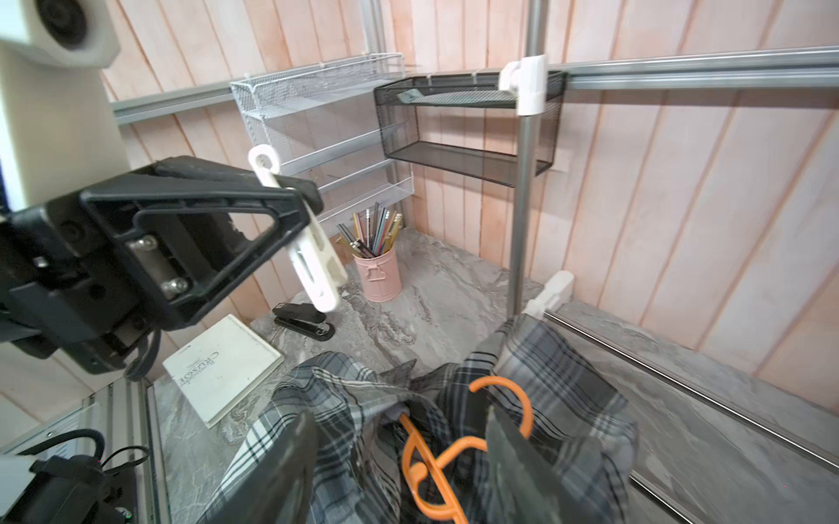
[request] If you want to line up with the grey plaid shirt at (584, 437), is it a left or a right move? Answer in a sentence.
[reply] To line up with the grey plaid shirt at (584, 437), the gripper must shift right.
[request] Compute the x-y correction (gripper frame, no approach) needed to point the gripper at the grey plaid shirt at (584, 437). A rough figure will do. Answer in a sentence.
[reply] The in-plane displacement from the gripper axis to the grey plaid shirt at (584, 437) amounts to 15 cm to the right and 14 cm down.
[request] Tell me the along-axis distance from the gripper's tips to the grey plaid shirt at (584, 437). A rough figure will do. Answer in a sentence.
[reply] The forward offset of the grey plaid shirt at (584, 437) from the gripper's fingertips along the tool axis is 9 cm.
